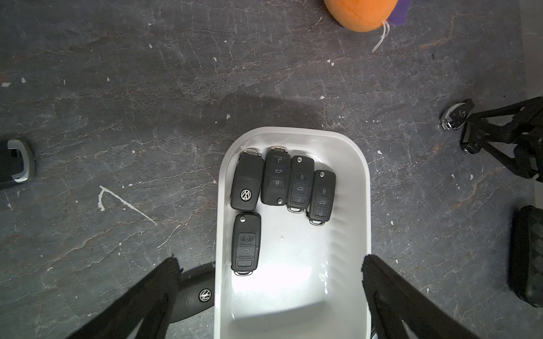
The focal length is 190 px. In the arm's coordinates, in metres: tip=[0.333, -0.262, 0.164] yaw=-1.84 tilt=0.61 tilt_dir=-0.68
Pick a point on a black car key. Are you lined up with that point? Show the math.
Black car key: at (246, 234)
Where the gripper would land if lowered straight down: (241, 219)
Gap right in the image ≈ 0.006 m
Gap up in the image ≈ -0.017 m
Image right, in the arm's axes = (cos(yaw), sin(yaw)) = (cos(-1.84), sin(-1.84)) = (-0.266, -0.964)
Image up, in the arm's axes = (-sin(yaw), cos(yaw)) = (0.964, -0.266)
Move = gap right * image right + gap up * image up = 0.006 * (-0.266, -0.964) + (-0.017) * (0.964, -0.266) = (-0.018, -0.001) m
Target = tip + move = (0.333, -0.262) + (-0.018, -0.001) = (0.315, -0.263) m
Distance to move = sqrt((-0.018)^2 + (-0.001)^2) = 0.018 m
Lined up (within 0.02 m)? 0.018 < 0.02, so yes
